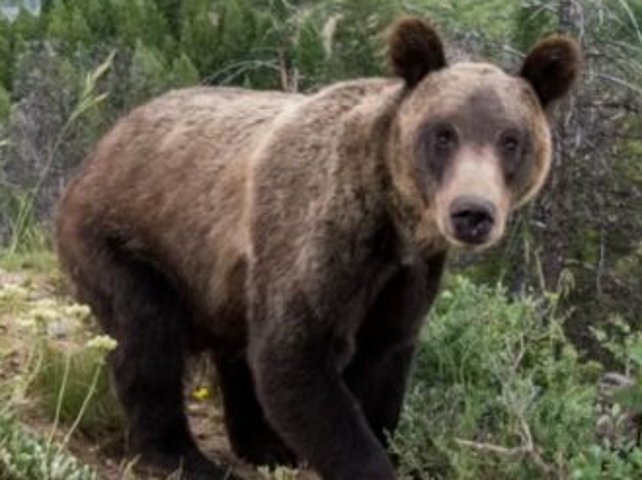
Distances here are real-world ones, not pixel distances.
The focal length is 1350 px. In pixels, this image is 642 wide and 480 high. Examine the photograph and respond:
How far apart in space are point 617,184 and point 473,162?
10.4 m

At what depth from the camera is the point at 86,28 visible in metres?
78.3

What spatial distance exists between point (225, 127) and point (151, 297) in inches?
29.1

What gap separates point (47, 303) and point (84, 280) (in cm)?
157

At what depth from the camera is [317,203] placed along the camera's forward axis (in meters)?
4.67

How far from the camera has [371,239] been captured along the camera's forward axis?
15.0 feet

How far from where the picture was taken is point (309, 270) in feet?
15.0

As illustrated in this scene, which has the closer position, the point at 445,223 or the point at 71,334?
the point at 445,223

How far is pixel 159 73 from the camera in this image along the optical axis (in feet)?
182

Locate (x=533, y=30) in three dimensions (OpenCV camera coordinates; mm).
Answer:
(2616, -2582, 16431)

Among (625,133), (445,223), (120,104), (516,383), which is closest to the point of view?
(445,223)

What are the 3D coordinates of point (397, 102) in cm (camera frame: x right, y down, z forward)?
(27, -48, 469)

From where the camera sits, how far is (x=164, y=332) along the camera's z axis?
532 centimetres

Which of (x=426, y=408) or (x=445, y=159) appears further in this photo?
(x=426, y=408)

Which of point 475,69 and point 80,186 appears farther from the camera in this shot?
point 80,186

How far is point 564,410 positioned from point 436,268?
2.39 ft

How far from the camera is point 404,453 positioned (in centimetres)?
509

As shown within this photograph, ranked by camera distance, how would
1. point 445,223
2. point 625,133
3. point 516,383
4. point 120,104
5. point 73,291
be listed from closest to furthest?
1. point 445,223
2. point 516,383
3. point 73,291
4. point 625,133
5. point 120,104

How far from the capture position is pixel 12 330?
6027mm

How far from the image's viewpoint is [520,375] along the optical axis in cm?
564

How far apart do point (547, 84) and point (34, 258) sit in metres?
4.13

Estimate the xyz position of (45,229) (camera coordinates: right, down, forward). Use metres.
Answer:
(-1.89, -0.08, 9.40)

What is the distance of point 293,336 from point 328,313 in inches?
5.7
